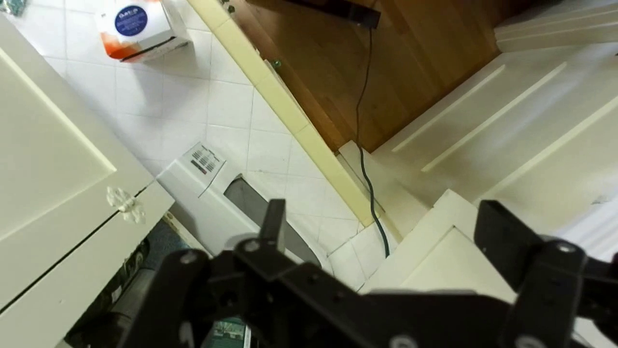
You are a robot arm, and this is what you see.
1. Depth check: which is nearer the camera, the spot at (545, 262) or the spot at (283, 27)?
spot at (545, 262)
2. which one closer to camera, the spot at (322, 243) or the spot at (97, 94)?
spot at (97, 94)
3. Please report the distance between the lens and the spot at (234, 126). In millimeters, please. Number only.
898
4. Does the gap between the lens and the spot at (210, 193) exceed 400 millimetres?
Yes.
